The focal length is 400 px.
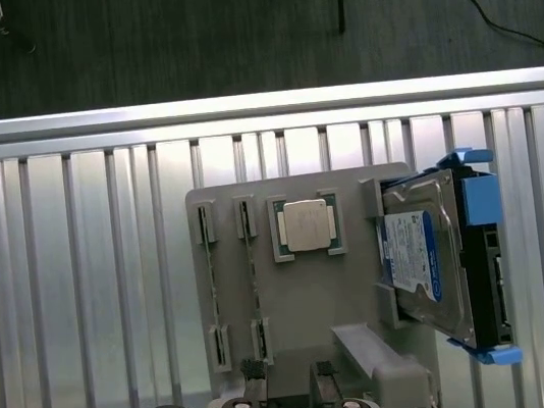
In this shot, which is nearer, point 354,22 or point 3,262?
point 3,262

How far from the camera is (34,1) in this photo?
4.129 feet

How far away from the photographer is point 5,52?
1235mm

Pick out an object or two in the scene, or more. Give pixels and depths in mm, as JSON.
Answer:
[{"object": "grey tray", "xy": [351, 295], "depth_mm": 362}, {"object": "cpu", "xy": [306, 225], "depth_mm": 350}, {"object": "ram", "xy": [252, 281], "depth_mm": 356}]

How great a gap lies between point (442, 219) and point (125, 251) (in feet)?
0.90

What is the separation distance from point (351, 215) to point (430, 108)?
0.422ft

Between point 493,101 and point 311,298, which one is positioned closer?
point 311,298

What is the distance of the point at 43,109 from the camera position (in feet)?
3.99

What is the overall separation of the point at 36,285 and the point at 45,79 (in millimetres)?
1088

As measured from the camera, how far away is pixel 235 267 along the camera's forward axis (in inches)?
14.13

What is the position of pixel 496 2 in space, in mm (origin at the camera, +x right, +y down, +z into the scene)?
(733, -656, 1331)

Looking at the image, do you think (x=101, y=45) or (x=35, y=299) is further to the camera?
(x=101, y=45)

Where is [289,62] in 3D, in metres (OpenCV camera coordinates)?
(0.055, -0.439, 1.270)

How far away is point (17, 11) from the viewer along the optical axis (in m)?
1.25

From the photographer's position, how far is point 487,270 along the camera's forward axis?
0.22 m

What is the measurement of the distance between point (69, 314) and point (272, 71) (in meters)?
1.05

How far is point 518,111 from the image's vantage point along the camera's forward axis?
1.278 ft

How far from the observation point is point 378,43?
4.248ft
